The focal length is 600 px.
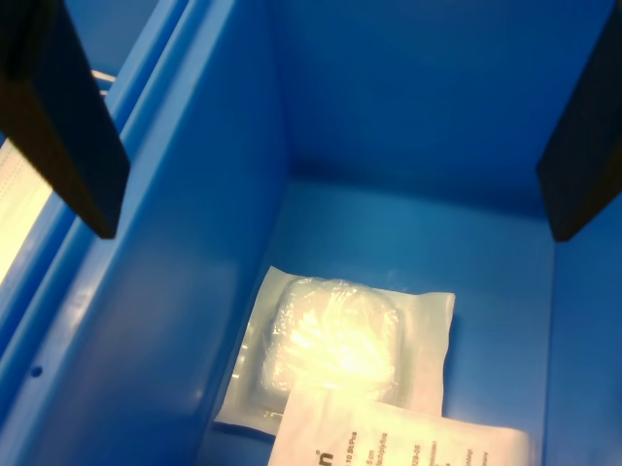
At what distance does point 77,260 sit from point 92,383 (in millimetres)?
32

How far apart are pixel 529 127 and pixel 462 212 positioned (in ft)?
0.204

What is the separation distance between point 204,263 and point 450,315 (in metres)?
0.109

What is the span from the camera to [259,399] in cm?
25.0

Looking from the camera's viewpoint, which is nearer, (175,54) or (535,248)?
(175,54)

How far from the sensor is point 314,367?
240 mm

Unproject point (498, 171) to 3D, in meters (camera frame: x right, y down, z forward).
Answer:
(0.086, -0.028, 0.283)

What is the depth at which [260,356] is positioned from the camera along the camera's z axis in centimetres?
25.9

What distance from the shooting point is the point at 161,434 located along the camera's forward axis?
8.13 inches

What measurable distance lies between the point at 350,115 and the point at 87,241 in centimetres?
15.3

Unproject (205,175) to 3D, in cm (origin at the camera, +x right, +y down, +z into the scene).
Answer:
(-3.7, -1.9, 20.4)

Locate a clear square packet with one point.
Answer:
[334,346]

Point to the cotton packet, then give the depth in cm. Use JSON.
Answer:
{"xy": [403, 439], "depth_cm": 22.8}

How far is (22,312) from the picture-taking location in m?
0.146

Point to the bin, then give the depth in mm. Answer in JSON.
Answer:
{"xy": [195, 252], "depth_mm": 208}

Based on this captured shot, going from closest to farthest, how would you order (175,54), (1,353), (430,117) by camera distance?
(1,353)
(175,54)
(430,117)

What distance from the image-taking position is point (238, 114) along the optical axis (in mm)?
227

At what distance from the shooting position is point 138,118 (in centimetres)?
17.4

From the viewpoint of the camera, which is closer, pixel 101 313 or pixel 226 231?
pixel 101 313

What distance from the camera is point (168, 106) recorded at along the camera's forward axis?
18.2 centimetres
